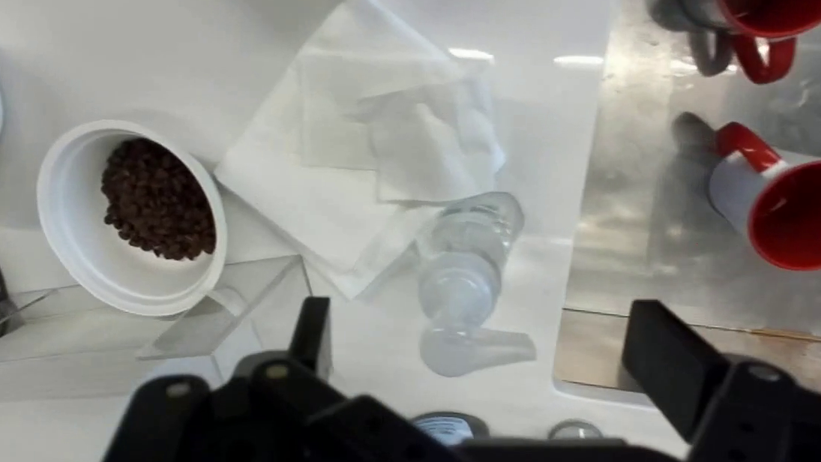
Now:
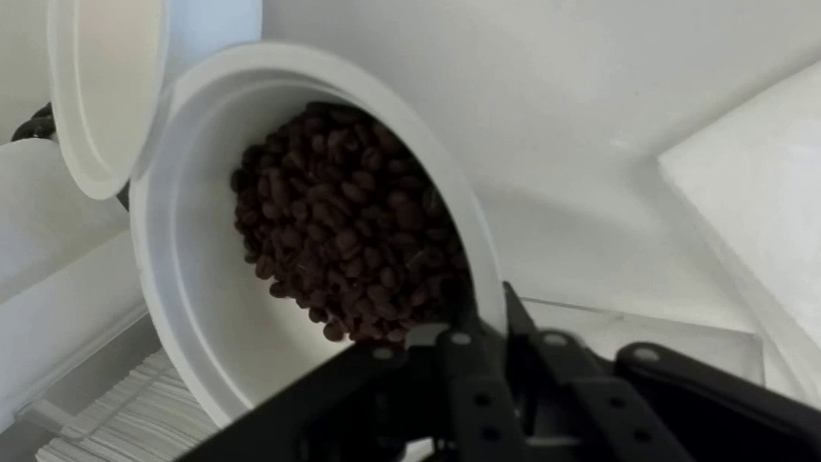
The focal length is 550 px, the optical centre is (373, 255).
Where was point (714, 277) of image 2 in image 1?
[271, 228]
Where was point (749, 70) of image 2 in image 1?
[236, 125]
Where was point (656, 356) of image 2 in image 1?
on the gripper
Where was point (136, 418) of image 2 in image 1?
out of view
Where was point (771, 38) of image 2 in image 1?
[237, 110]
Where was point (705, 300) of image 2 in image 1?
[273, 242]
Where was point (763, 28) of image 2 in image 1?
[233, 107]
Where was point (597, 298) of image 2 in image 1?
[230, 257]
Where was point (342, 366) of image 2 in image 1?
on the gripper
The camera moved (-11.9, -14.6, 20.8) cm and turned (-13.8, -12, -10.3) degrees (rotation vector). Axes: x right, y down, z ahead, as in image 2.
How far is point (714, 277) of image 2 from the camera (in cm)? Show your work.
Same point in image 1: (271, 228)
Lens distortion: small
With the camera's turn undone = (271, 228) rotated by (13.8, 12, 10.3) degrees = (404, 85)
Parallax in x = 404 - 714 = -310 px
Pixels from centre = 404 - 373 = 31 px
Depth = (focal length · move right - pixels from centre · move ahead) / parallax = (550 · (-11.9) - 31 · 20.8) / (-310) = (-6545 - 644.8) / (-310) = -7189.8 / (-310) = 23.2 cm
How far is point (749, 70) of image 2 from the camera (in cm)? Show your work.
Same point in image 1: (236, 125)
Lens distortion: small
With the camera's turn undone = (236, 125) rotated by (13.8, 12, 10.3) degrees = (386, -35)
Parallax in x = 386 - 749 = -363 px
Pixels from centre = 386 - 373 = 13 px
Depth = (focal length · move right - pixels from centre · move ahead) / parallax = (550 · (-11.9) - 13 · 20.8) / (-363) = (-6545 - 270.4) / (-363) = -6815.4 / (-363) = 18.8 cm
